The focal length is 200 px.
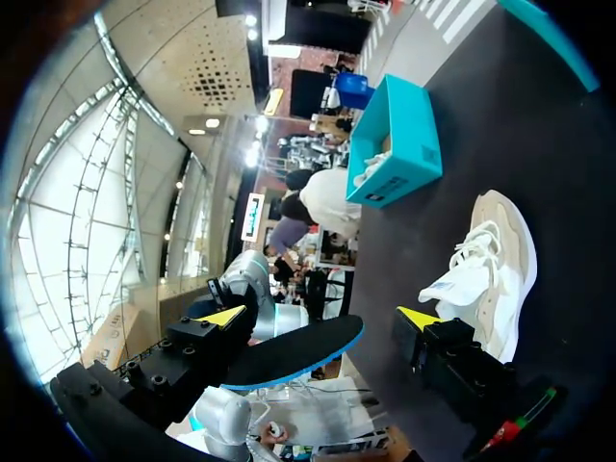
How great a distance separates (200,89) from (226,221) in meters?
4.834

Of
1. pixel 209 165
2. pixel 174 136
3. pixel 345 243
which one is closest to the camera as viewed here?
pixel 345 243

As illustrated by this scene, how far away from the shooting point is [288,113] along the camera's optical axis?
17.803ft

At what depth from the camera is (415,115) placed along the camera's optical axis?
397 mm

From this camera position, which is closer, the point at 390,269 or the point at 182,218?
the point at 390,269

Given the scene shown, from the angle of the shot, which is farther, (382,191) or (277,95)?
(277,95)

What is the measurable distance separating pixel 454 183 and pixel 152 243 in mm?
6312

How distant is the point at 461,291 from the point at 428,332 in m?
0.122

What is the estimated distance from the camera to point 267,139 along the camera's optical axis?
5817 mm

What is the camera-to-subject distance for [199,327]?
0.219ft

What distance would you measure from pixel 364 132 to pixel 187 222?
22.122ft

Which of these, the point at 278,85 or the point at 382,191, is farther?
the point at 278,85

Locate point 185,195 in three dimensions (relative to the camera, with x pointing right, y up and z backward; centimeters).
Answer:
(-437.3, 131.0, -536.2)

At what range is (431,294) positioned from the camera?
177 millimetres

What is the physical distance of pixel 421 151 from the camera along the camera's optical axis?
385 millimetres

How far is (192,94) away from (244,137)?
2.673 metres

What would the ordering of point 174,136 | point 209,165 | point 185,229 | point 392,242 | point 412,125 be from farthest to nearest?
1. point 209,165
2. point 185,229
3. point 174,136
4. point 392,242
5. point 412,125

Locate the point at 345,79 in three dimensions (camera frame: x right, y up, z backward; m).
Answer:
(0.342, 2.290, -2.290)

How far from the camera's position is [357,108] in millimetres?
2748

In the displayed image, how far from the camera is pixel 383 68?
2.584 meters

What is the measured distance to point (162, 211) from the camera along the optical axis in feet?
14.884

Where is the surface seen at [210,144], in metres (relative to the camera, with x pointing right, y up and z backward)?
(-3.754, 3.100, -5.602)

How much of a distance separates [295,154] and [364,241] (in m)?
4.089
